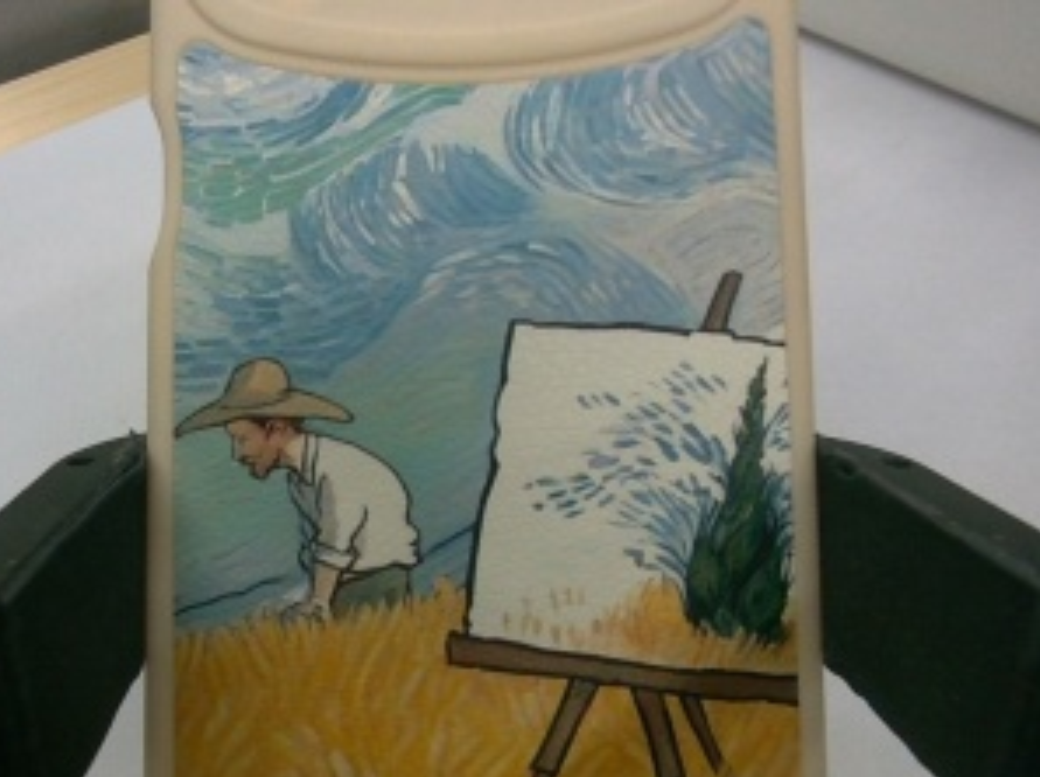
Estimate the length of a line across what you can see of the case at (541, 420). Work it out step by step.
Real span: about 7.2 cm
Edges: (148, 420), (810, 420)
Span in pixels = 810 - 148 = 662 px
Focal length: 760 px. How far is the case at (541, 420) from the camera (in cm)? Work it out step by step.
Distance from the camera = focal length * real span / span in pixels = 760 * 7.2 / 662 = 8.3 cm
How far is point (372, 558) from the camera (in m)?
0.080
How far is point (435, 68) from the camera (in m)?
0.086
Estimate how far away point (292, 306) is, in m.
0.083
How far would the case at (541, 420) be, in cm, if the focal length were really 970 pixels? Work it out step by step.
Distance from the camera = focal length * real span / span in pixels = 970 * 7.2 / 662 = 10.5 cm
